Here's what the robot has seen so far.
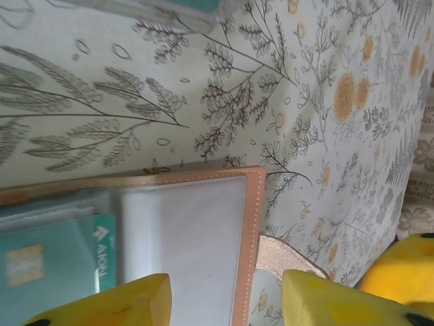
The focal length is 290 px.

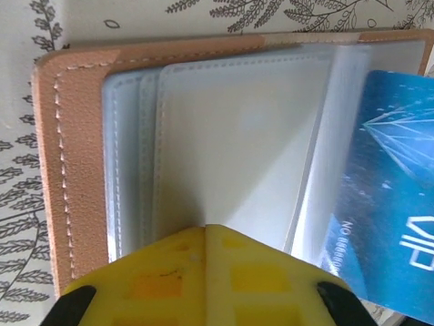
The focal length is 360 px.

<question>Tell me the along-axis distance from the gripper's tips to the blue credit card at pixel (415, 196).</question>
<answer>2.2 centimetres</answer>
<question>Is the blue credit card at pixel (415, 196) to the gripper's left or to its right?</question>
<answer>right</answer>
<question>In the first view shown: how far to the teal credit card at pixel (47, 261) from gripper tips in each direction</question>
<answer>left 5.2 centimetres / up 1.4 centimetres / back 0.5 centimetres</answer>
